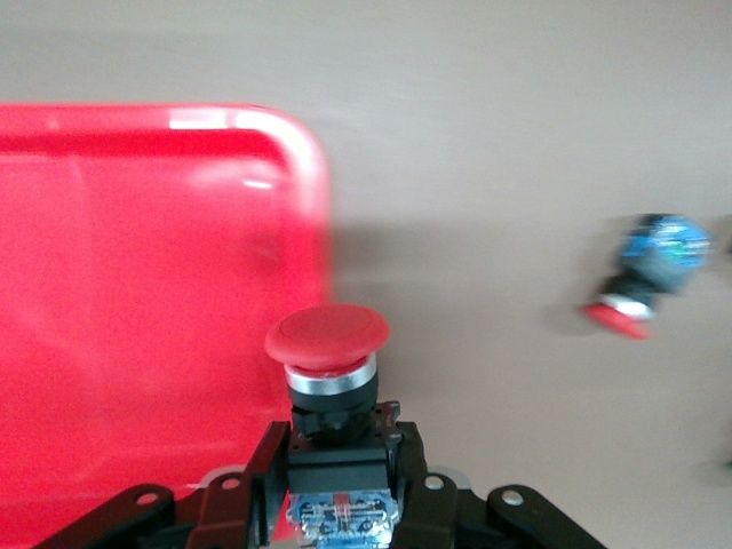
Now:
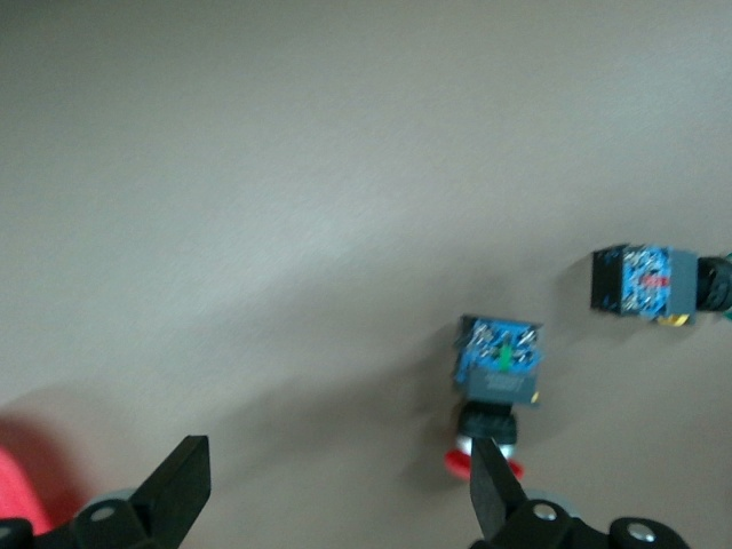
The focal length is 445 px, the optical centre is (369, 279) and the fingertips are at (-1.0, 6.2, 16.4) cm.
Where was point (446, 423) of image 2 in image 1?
[589, 286]
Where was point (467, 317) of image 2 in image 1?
[654, 214]
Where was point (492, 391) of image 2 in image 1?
[652, 272]
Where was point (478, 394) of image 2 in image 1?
[643, 268]
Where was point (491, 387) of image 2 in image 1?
[653, 269]
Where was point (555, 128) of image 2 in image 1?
out of view
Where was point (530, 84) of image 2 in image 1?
out of view
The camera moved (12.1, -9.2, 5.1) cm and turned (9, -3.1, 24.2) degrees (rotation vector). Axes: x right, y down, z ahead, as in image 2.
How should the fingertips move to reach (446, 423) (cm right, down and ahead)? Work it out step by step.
In image 1: (589, 286)
Lens distortion: small
With the camera's turn undone = (589, 286) rotated by (-9, 3.1, -24.2) degrees = (616, 257)
Parallax in x = 616 − 446 = 170 px
Pixels from centre = 616 − 369 = 247 px
Depth = (focal length × move right − pixels from centre × move ahead) ÷ parallax = (445 × 12.1 − 247 × 5.1) ÷ 170 = (5384.5 − 1259.7) ÷ 170 = 4124.8 ÷ 170 = 24.3 cm
Right of the camera = (x − centre x) × depth ÷ focal length = (446 − 369) × 24.3 ÷ 445 = 4.2 cm
Down from the camera = (y − centre y) × depth ÷ focal length = (423 − 279) × 24.3 ÷ 445 = 7.9 cm
Offset = (right, down, depth) − fingertips = (4.2, 7.9, 24.3) − (-1.0, 6.2, 16.4) = (5.2, 1.7, 7.9) cm
Between the fingers? no
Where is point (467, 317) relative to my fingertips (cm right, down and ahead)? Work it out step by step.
In image 1: (654, 214)
Lens distortion: small
With the camera's turn undone = (654, 214) rotated by (-9, 3.1, -24.2) degrees = (641, 165)
Parallax in x = 641 − 467 = 174 px
Pixels from centre = 641 − 369 = 272 px
Depth = (focal length × move right − pixels from centre × move ahead) ÷ parallax = (445 × 12.1 − 272 × 5.1) ÷ 174 = (5384.5 − 1387.2) ÷ 174 = 3997.3 ÷ 174 = 23.0 cm
Right of the camera = (x − centre x) × depth ÷ focal length = (467 − 369) × 23.0 ÷ 445 = 5.1 cm
Down from the camera = (y − centre y) × depth ÷ focal length = (317 − 279) × 23.0 ÷ 445 = 2.0 cm
Offset = (right, down, depth) − fingertips = (5.1, 2.0, 23.0) − (-1.0, 6.2, 16.4) = (6.1, -4.2, 6.6) cm
Between the fingers? no
